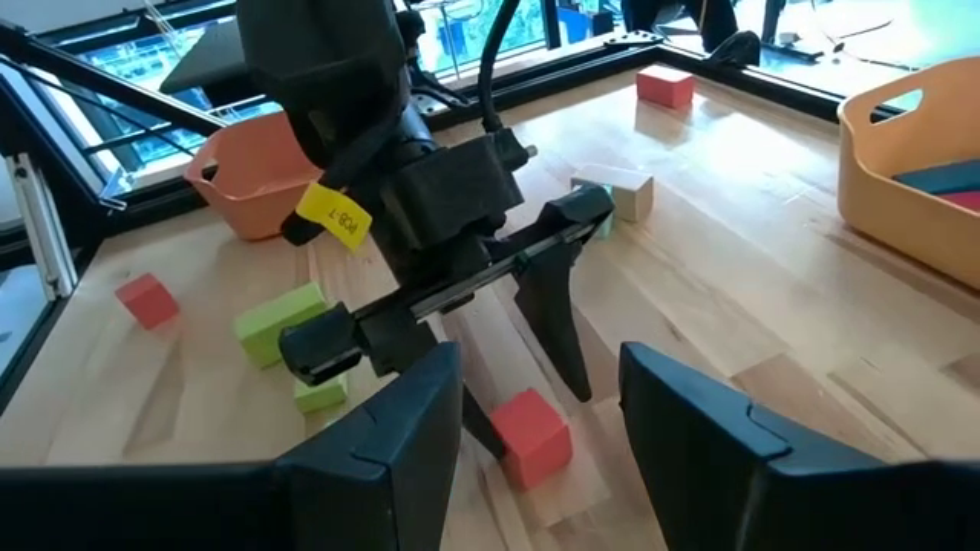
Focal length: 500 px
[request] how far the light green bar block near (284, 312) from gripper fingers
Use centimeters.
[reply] about 27.6 cm
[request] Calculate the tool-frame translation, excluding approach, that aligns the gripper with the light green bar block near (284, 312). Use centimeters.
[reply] left 15.7 cm, then down 8.5 cm
